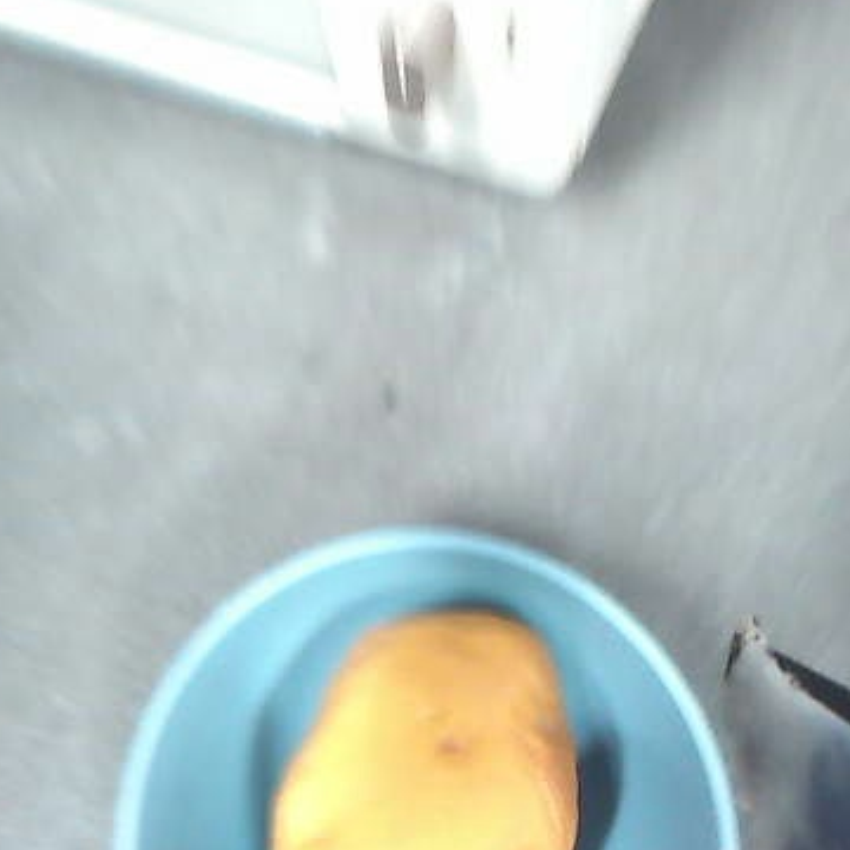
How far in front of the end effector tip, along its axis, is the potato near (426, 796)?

5.6 centimeters or so.

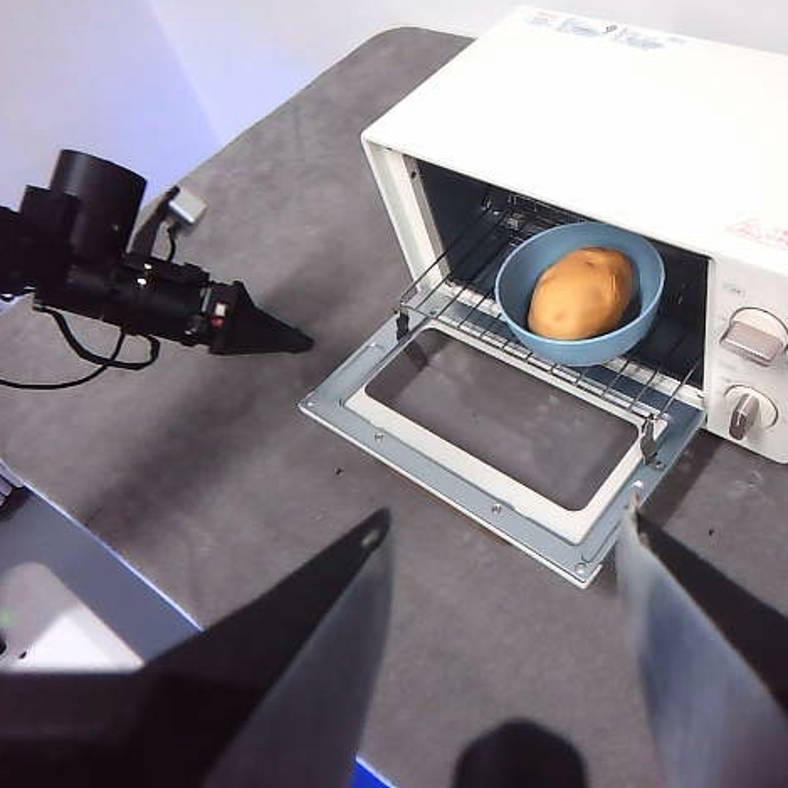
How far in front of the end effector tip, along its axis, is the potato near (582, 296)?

38.7 centimeters or so.

